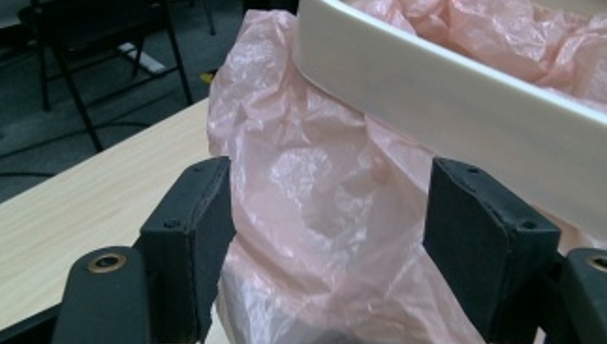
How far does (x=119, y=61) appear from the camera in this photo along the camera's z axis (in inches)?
79.18

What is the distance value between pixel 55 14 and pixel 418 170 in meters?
1.634

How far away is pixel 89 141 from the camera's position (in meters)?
1.560

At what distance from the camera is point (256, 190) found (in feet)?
0.531

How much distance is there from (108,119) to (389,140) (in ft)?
5.729

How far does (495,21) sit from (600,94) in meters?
0.066

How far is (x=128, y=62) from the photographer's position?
1996mm

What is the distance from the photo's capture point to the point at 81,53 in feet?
4.227

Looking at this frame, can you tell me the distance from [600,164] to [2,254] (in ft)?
1.761

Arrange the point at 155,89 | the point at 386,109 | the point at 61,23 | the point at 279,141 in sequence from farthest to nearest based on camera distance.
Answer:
the point at 155,89 > the point at 61,23 > the point at 279,141 > the point at 386,109

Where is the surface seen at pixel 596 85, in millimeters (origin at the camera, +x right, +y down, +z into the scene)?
(153, -45, 213)

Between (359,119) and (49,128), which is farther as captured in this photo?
(49,128)

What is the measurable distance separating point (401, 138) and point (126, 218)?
426mm

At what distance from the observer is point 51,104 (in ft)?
5.661

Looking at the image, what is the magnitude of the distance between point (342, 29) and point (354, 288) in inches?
3.58

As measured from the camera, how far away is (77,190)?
1.712 feet

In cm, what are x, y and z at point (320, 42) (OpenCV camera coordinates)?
(0.7, -5.0, 15.9)

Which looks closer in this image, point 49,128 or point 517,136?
point 517,136

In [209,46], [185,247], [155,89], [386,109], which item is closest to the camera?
[185,247]

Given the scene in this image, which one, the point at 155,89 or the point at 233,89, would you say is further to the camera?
the point at 155,89

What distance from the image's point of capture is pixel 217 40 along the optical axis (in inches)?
88.39

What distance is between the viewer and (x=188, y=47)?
85.36 inches

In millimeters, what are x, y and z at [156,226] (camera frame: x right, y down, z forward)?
(-27, 10, 74)
